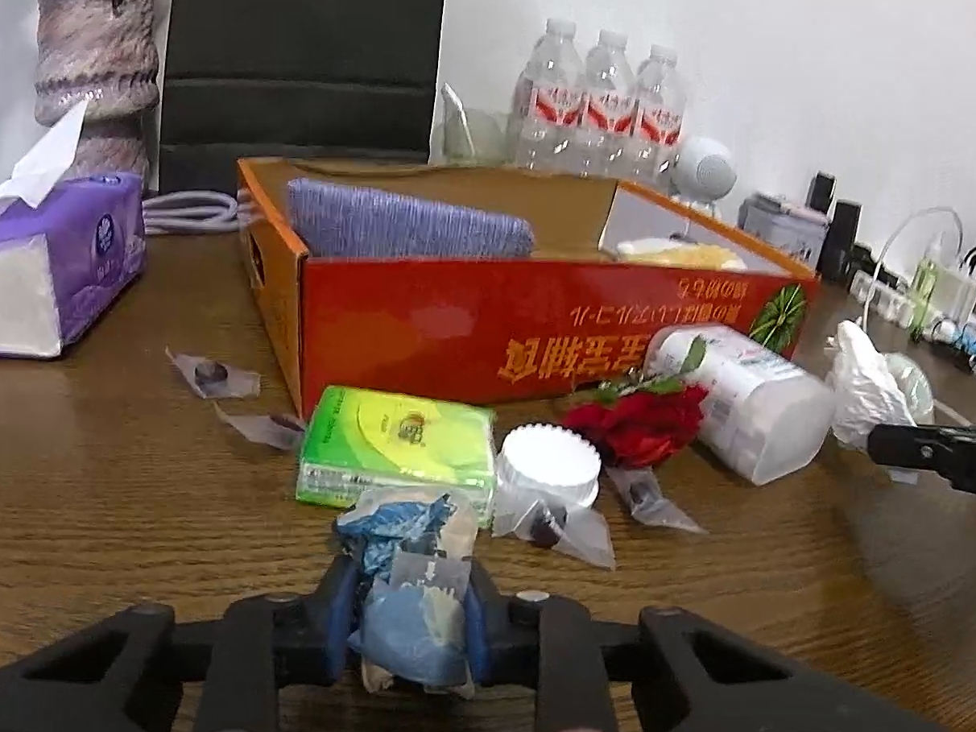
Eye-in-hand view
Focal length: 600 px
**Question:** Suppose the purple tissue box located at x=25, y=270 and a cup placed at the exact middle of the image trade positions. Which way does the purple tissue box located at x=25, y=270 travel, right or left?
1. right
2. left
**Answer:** 1.

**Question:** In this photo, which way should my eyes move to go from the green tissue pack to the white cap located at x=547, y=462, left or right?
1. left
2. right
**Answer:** 2.

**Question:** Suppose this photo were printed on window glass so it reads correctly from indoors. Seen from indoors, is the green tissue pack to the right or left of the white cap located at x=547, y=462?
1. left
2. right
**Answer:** 1.

